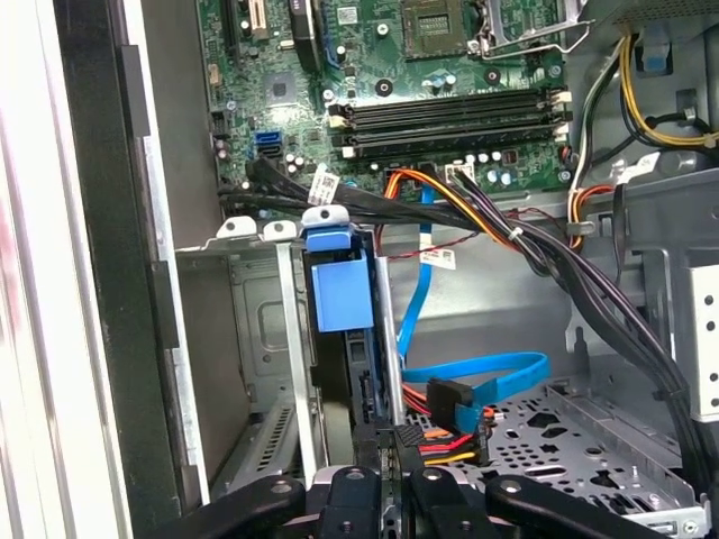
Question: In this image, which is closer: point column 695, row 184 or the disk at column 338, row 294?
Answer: The disk at column 338, row 294

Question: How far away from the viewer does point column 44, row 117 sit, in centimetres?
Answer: Roughly 15.0 cm

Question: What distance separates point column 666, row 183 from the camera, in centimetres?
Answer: Roughly 21.4 cm

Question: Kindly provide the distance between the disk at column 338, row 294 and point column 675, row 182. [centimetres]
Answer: Roughly 17.0 cm

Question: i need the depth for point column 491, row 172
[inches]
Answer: Roughly 11.9 in

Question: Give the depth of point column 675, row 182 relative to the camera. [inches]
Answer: Roughly 8.2 in

